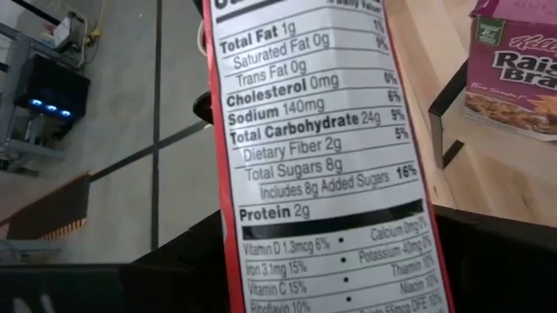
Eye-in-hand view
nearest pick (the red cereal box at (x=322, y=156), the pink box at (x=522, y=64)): The red cereal box.
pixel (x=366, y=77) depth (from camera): 6 cm.
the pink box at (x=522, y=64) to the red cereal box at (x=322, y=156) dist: 16 cm.
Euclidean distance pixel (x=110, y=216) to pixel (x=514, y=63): 249 cm.
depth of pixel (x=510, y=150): 22 cm.
